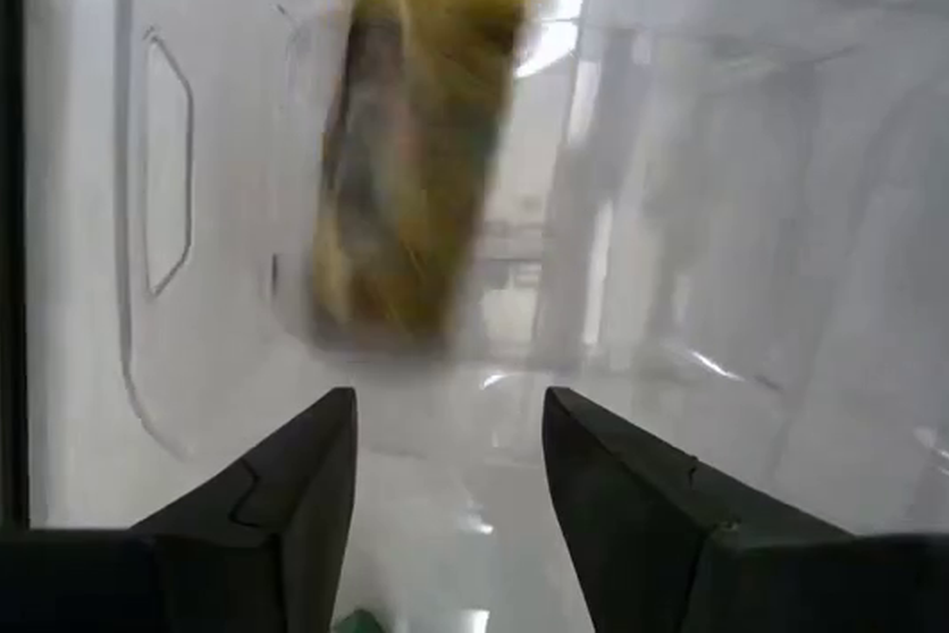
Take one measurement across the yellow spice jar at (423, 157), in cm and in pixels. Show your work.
Actual size ≈ 7.2 cm
Edges: (324, 136), (490, 172)
Size in the image = sqrt((490 - 324)^2 + (172 - 136)^2) = 170 px
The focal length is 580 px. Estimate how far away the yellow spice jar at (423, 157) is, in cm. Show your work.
Depth = focal length * actual size / size in the image = 580 * 7.2 / 170 = 24.6 cm
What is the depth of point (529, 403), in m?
0.265
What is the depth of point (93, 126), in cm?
25.1
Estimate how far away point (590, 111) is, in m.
0.236
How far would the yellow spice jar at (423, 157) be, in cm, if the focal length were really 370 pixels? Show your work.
Depth = focal length * actual size / size in the image = 370 * 7.2 / 170 = 15.7 cm
